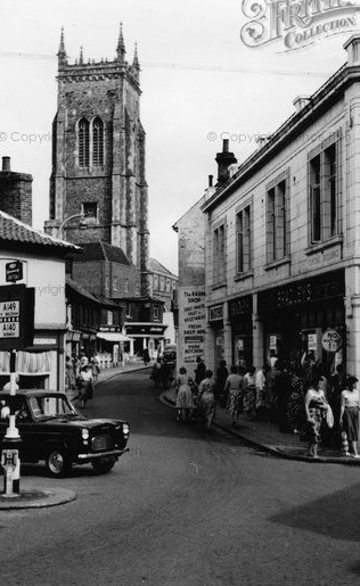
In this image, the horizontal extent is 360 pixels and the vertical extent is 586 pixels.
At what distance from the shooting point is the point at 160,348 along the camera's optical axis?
209 feet

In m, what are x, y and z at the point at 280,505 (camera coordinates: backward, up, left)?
(-11.19, -2.94, -1.39)

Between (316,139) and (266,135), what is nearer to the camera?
(316,139)

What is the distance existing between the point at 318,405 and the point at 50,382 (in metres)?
14.2

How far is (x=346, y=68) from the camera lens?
17.6m

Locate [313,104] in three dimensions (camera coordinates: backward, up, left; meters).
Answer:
(-20.36, 4.77, -3.37)

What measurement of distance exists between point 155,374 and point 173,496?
27.7 m

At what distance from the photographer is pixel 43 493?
12259 mm

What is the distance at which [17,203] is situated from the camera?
1284 inches

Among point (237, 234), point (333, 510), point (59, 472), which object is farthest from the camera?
point (237, 234)

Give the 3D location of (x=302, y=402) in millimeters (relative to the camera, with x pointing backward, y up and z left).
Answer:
(-20223, -2733, -3060)

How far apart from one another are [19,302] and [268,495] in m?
4.62

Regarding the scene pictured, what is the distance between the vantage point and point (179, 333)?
99.4 feet

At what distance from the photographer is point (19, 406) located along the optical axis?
15114mm

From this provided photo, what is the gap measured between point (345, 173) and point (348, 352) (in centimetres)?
402

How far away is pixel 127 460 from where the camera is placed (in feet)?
54.3

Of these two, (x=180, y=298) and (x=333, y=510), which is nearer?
(x=333, y=510)

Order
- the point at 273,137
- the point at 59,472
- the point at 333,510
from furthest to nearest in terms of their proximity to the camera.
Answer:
the point at 273,137
the point at 59,472
the point at 333,510

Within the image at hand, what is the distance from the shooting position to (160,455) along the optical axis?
1708 cm

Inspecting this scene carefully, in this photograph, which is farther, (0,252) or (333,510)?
(0,252)

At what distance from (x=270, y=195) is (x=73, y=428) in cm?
1357

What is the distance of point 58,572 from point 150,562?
90 cm

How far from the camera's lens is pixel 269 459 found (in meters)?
16.6
